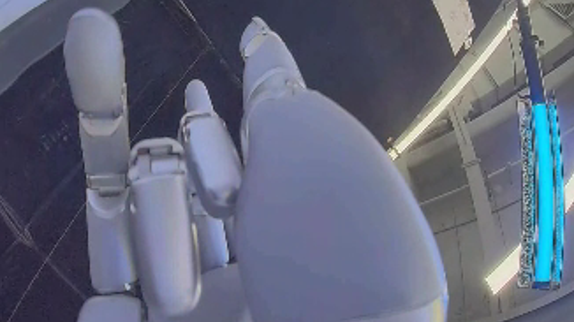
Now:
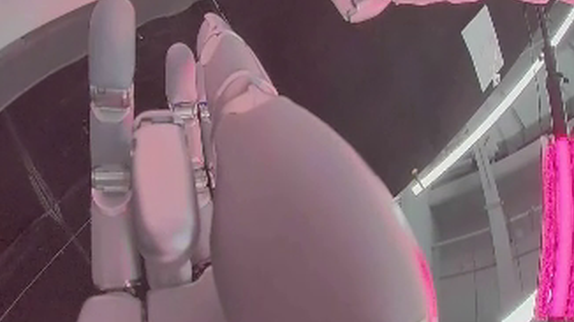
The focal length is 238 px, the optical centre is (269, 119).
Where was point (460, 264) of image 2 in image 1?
[442, 222]
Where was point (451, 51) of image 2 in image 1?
[421, 16]
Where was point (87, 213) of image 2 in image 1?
[61, 229]
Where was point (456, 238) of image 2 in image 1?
[437, 197]
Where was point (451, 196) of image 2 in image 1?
[428, 156]
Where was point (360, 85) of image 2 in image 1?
[327, 58]
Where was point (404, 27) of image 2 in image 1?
out of view
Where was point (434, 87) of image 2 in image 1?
[404, 52]
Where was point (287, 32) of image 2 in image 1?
[249, 11]
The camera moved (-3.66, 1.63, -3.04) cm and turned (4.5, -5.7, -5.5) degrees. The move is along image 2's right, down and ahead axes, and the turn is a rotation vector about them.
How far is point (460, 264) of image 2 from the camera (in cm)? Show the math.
In image 1: (442, 222)
Lens distortion: too large to triangulate
Depth ≈ 206.4 cm
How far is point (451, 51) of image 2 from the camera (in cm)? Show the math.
In image 1: (421, 16)
Lens distortion: too large to triangulate
Depth ≈ 94.4 cm
